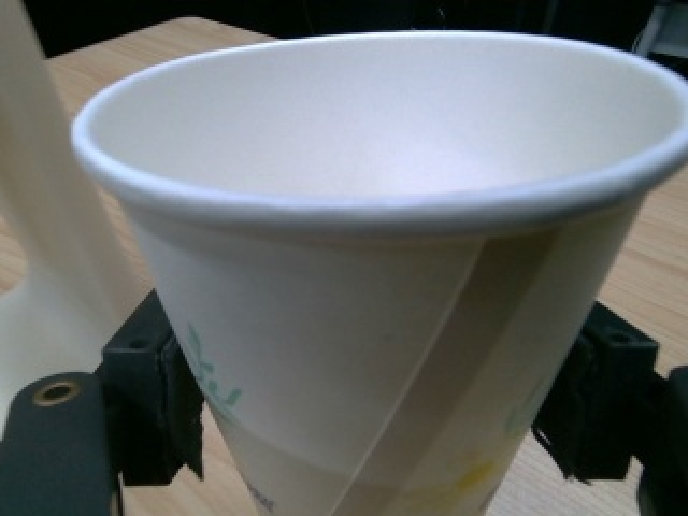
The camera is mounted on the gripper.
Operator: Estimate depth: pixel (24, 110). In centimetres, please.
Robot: 11.5
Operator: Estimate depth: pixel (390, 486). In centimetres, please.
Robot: 6.0
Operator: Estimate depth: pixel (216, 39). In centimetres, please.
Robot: 53.8
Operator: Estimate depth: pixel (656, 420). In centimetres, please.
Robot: 6.7
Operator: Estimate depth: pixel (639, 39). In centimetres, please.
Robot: 158.7
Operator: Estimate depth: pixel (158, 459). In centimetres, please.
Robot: 6.5
